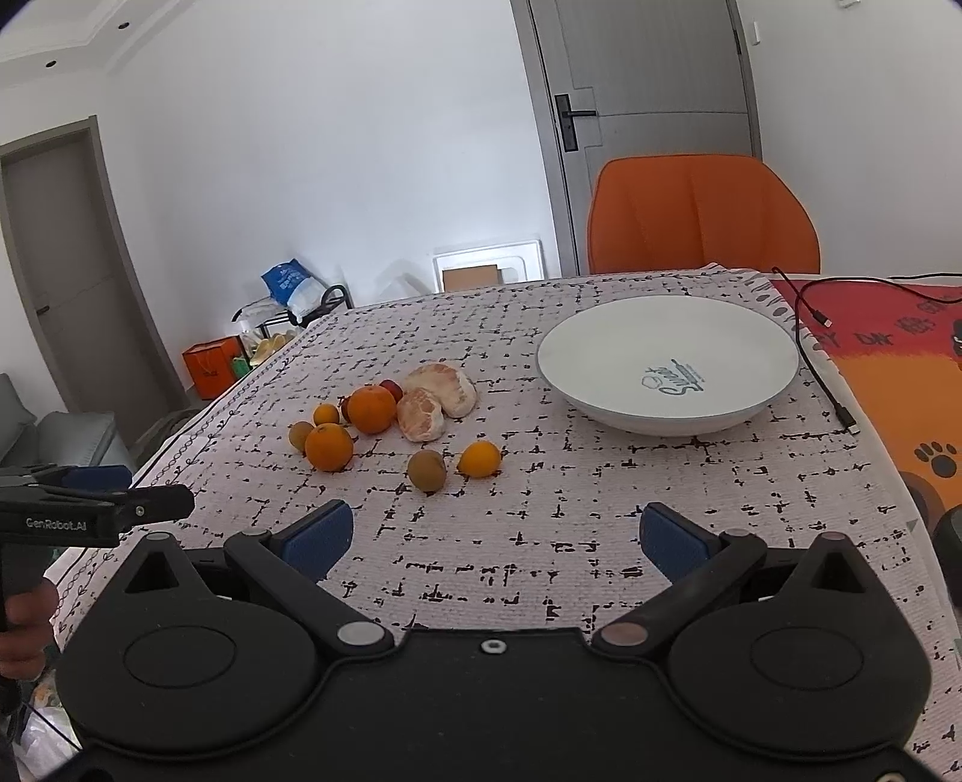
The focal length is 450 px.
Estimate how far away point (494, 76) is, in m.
1.428
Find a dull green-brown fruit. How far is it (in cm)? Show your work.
Location: (425, 468)
Edge pixels: (421, 451), (431, 492)
Apparent size = √((431 - 421)² + (492 - 451)²) = 42 px
Physical size ≈ 2.8 cm
Depth = focal length · physical size / apparent size = 450 · 2.8 / 42 = 30.0 cm
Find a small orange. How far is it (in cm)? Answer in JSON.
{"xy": [329, 449], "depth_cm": 32.3}
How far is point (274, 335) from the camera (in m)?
2.050
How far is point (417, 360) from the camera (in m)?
0.461
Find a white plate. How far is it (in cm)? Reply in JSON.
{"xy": [649, 365], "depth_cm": 36.6}
